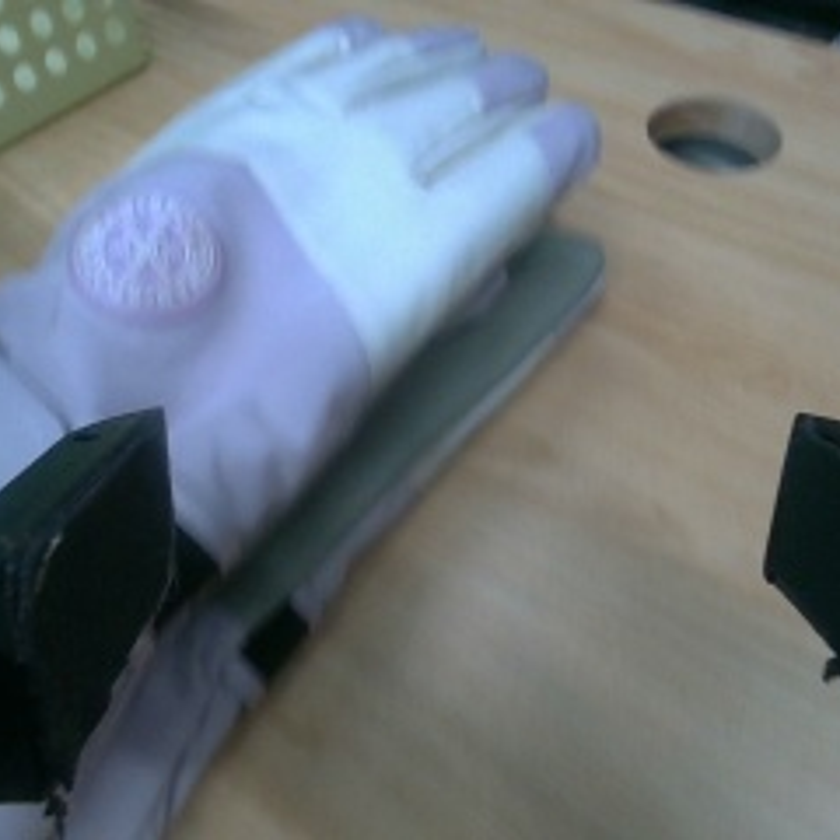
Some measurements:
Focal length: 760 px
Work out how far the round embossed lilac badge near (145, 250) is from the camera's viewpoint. approx. 15.2 centimetres
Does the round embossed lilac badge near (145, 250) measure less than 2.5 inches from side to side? yes
